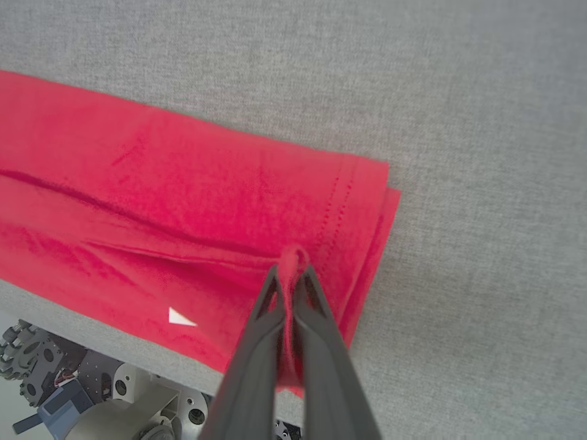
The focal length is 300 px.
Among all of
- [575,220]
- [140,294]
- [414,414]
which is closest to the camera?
[575,220]

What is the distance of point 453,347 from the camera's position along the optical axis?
0.415ft

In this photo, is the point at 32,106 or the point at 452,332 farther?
the point at 32,106

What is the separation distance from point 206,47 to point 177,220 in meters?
0.084

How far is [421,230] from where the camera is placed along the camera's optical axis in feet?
0.414

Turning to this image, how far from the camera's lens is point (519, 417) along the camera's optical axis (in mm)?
121

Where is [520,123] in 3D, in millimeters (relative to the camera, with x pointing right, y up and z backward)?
(85, 36, -115)

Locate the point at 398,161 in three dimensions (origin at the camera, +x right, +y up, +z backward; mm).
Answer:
(43, 24, -126)

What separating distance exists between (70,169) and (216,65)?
0.105 m

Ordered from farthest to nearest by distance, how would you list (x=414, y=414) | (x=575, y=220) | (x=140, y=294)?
1. (x=140, y=294)
2. (x=414, y=414)
3. (x=575, y=220)

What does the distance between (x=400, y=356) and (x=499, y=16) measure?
0.142m

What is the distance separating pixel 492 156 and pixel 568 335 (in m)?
0.077

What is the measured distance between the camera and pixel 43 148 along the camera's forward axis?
6.81 inches

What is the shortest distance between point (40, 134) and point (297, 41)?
0.516 ft

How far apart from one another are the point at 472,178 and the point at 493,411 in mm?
101

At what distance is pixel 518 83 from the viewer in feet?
0.377

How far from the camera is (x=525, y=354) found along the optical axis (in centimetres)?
11.9

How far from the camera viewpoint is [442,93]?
0.121 m

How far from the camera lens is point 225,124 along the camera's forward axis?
14.4 centimetres

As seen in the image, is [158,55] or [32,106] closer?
[158,55]

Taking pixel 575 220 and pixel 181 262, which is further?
pixel 181 262

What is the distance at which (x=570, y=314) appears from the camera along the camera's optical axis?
0.373 ft

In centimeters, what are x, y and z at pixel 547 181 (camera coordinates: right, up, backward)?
(9.5, 1.5, -11.4)
